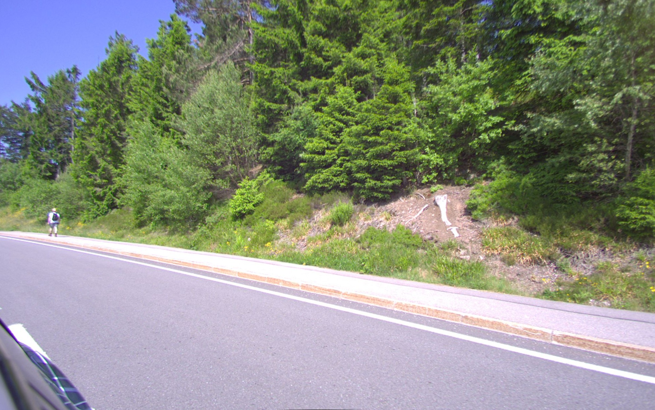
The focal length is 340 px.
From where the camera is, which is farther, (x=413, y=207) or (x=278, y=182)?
(x=278, y=182)

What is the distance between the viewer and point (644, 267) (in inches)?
235

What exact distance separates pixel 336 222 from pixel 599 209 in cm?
642

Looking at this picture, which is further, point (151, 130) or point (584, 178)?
point (151, 130)

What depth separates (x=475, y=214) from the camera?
9117 mm

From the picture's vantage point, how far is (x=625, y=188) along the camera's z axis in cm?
750

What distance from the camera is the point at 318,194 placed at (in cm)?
1222

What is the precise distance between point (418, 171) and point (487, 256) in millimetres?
4996

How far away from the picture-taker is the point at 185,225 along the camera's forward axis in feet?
53.4

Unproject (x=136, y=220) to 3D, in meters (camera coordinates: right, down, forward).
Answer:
(-11.99, 1.03, 21.99)

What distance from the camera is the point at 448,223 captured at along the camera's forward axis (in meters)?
9.01

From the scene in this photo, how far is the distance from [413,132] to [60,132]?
48052mm

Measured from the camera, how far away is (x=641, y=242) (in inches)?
251

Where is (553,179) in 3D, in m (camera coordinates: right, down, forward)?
(5.54, -0.58, 8.16)

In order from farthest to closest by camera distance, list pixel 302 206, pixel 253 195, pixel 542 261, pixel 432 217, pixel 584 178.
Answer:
pixel 253 195
pixel 302 206
pixel 432 217
pixel 584 178
pixel 542 261

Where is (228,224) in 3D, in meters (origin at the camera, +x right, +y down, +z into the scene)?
(-3.90, 0.83, 14.14)

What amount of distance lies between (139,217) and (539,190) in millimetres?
21927

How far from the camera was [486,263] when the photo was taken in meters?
7.31

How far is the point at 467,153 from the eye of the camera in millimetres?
11392

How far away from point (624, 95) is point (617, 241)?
109 inches

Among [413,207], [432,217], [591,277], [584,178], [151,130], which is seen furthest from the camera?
[151,130]

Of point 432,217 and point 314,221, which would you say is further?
point 314,221

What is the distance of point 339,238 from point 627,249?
20.9 ft
